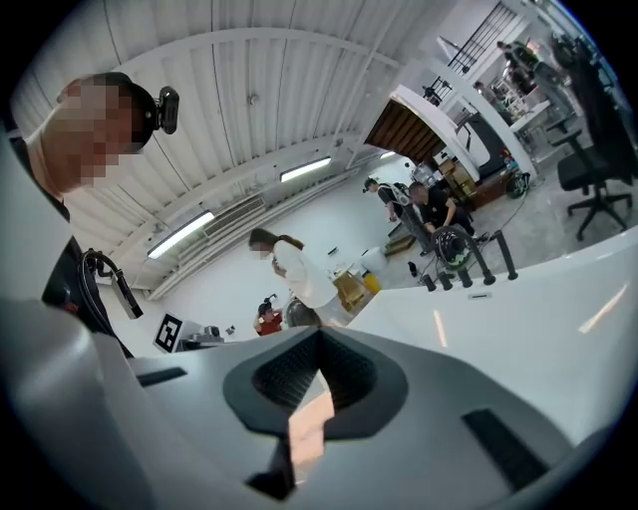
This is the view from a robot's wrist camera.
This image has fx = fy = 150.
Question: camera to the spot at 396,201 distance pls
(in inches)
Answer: Somewhere near 77.9in.

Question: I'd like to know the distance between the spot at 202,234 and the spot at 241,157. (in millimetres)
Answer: The distance is about 1576mm.

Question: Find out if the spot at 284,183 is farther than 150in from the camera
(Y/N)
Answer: N.

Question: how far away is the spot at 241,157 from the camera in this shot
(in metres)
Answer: The depth is 1.649m.

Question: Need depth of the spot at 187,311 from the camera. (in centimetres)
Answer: The camera is 228.8cm from the spot at 187,311.

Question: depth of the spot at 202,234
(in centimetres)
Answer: 231.6cm or so.

